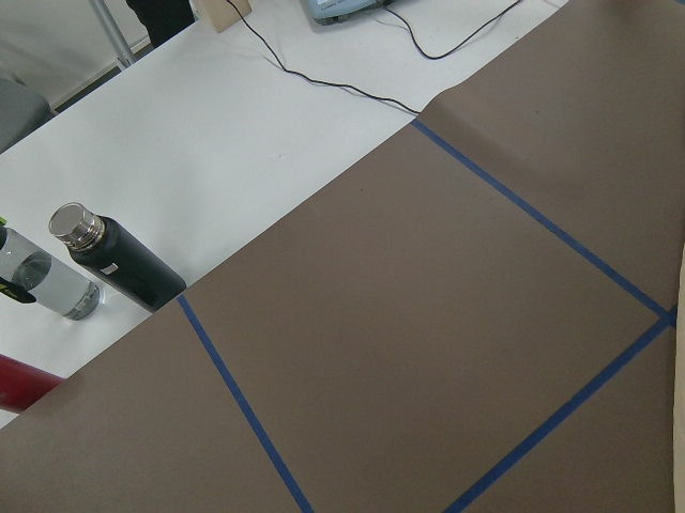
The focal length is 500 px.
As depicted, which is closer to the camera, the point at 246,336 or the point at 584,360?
the point at 584,360

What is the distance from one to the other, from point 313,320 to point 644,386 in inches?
13.73

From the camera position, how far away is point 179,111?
3.258 feet

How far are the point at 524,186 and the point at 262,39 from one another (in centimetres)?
69.4

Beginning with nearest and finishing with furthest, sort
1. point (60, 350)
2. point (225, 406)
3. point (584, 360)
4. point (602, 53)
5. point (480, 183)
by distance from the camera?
point (584, 360) → point (225, 406) → point (480, 183) → point (602, 53) → point (60, 350)

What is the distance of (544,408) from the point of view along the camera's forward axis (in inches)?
19.20

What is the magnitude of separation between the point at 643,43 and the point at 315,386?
0.631 m

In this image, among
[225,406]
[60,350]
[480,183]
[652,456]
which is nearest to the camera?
[652,456]

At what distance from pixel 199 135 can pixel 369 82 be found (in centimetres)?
33.5

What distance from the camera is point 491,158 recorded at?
0.642 meters

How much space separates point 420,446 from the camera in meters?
0.497

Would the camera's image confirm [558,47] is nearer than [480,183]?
No

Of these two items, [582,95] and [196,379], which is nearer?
[196,379]

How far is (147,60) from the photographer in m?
1.103

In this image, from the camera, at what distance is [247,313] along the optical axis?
0.616m

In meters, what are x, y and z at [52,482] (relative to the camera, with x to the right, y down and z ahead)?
(-0.333, 0.256, 0.568)

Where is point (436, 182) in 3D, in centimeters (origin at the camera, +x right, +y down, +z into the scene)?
(12.0, -10.0, 64.5)

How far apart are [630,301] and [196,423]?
0.488 metres

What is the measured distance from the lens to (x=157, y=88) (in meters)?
1.045

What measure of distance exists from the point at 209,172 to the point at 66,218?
311mm

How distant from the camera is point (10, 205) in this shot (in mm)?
975

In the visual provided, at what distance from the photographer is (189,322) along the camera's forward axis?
0.629 metres

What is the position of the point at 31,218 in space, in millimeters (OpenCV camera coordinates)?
(-591, -78, 943)
